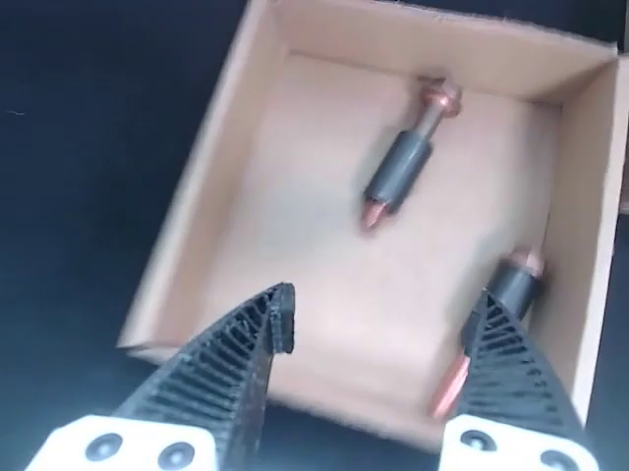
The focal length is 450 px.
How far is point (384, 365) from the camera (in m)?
0.18
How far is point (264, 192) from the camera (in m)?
0.20
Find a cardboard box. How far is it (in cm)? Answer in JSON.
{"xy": [315, 95], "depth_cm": 20.9}
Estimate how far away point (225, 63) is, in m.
0.22
